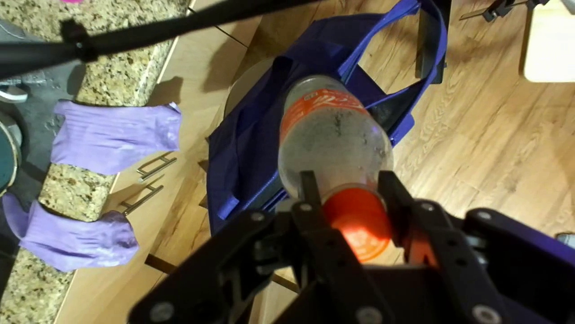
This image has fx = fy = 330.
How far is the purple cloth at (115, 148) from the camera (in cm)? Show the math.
Actual size ~ 10.9 cm
Edge pixels: (115, 173), (116, 107)
Apparent size = sqrt((116 - 115)**2 + (173 - 107)**2) = 66 px
Depth = focal length * actual size / apparent size = 330 * 10.9 / 66 = 54.5 cm
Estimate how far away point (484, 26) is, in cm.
126.9
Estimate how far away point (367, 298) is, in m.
0.074
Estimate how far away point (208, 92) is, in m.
0.989
